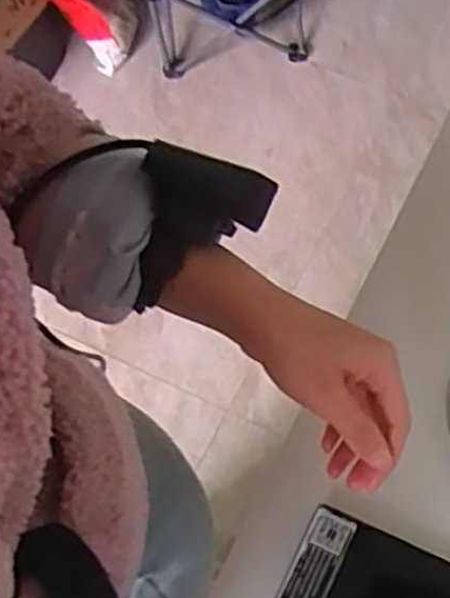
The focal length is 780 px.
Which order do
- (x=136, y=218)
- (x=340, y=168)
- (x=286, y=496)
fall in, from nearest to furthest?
(x=136, y=218), (x=286, y=496), (x=340, y=168)

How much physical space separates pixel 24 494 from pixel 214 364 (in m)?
1.056

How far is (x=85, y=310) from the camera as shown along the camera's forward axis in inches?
17.07

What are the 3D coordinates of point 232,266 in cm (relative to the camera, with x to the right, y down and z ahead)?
(0.5, -1.7, 42.2)

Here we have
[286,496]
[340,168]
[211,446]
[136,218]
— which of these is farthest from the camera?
[340,168]

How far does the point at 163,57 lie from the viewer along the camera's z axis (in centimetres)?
165.1

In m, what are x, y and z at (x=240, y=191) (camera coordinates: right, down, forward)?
(0.009, -0.058, 0.418)

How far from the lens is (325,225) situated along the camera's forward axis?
150.1 centimetres

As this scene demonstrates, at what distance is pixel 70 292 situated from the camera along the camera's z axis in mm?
425

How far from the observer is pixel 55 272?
1.380 feet

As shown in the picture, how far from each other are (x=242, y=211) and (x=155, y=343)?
1022 millimetres

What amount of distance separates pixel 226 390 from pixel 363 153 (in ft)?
1.790

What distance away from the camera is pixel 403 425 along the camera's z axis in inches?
16.73

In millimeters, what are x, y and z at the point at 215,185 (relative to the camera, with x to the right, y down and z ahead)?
(-4, -60, 416)

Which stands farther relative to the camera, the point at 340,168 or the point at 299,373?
the point at 340,168

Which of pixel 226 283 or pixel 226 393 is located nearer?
pixel 226 283

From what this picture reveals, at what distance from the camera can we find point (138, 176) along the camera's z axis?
0.416m

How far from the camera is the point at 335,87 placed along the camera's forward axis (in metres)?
1.622

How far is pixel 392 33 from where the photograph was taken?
1.650 meters

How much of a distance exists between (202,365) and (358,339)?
99.2 cm

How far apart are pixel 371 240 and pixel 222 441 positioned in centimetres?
47.7

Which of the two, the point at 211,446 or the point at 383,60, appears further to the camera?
the point at 383,60

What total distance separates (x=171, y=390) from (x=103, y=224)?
989mm
